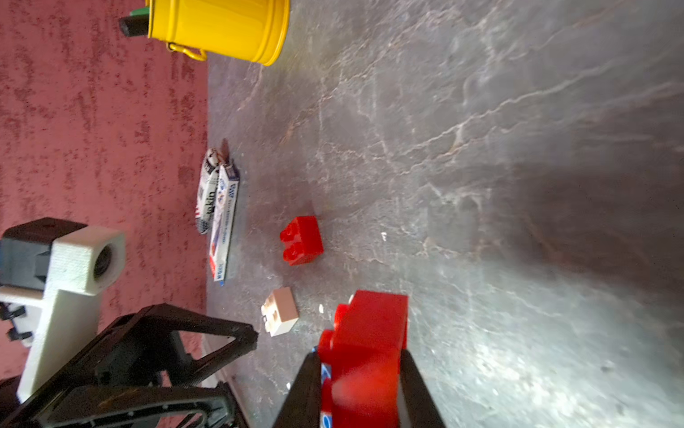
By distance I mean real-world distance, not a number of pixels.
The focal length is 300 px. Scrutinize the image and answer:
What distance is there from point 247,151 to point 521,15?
14.12 inches

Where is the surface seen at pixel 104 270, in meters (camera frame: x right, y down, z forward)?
(-0.143, 0.031, 0.188)

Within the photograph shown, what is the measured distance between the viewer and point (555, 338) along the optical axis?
0.116m

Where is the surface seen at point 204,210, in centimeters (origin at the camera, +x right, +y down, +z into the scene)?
(-23.1, -0.6, 51.5)

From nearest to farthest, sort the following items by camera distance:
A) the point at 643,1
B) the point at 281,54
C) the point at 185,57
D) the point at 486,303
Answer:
1. the point at 643,1
2. the point at 486,303
3. the point at 281,54
4. the point at 185,57

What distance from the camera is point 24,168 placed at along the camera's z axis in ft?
1.688

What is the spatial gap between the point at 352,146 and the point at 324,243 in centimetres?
8.1

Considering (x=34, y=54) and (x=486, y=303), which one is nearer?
(x=486, y=303)

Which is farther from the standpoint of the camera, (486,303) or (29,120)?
(29,120)

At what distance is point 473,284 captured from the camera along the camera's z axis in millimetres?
144

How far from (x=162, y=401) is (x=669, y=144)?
24.0 cm

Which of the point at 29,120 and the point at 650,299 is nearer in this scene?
the point at 650,299

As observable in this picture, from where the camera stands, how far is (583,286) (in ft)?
0.353

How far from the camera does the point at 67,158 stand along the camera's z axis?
0.541 meters

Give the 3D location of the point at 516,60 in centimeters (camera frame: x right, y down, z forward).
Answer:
(7.3, -6.0, 12.2)

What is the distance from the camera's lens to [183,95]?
0.626 metres

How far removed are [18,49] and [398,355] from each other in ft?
2.378

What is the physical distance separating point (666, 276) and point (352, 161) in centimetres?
16.6

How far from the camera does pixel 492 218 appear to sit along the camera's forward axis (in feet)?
0.440

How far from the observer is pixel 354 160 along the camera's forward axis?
8.49 inches

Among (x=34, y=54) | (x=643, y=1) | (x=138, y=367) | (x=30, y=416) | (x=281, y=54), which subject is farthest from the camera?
(x=34, y=54)

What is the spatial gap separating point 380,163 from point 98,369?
20.1 centimetres

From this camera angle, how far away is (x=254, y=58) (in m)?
0.319
